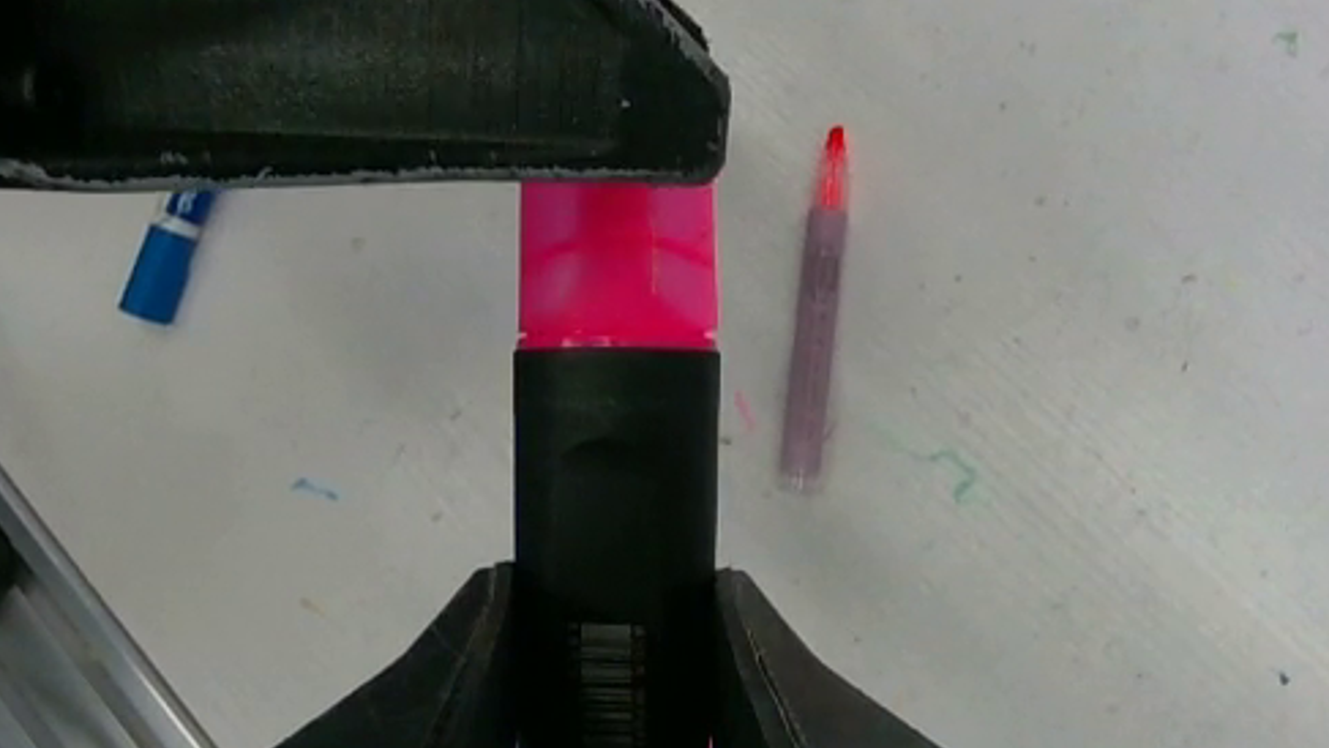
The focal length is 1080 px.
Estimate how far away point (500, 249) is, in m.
0.335
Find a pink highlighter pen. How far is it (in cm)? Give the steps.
Location: (618, 260)
Edges: (517, 551), (713, 551)
Span in the image = 713 - 517 = 196 px
Actual span: about 2.4 cm
Distance = focal length * actual span / span in the image = 1080 * 2.4 / 196 = 13.2 cm
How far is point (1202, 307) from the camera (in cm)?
28.8
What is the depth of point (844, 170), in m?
0.309
